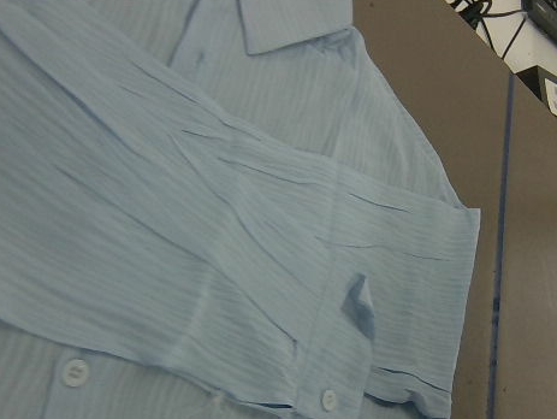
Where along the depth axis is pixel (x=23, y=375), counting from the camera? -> 24.5 centimetres
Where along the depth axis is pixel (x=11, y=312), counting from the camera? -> 24.2 centimetres
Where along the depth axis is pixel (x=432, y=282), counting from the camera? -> 44.1 centimetres
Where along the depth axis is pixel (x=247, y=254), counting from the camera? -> 33.0 centimetres
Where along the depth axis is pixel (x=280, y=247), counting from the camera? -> 34.9 centimetres
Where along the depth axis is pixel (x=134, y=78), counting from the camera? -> 30.7 centimetres
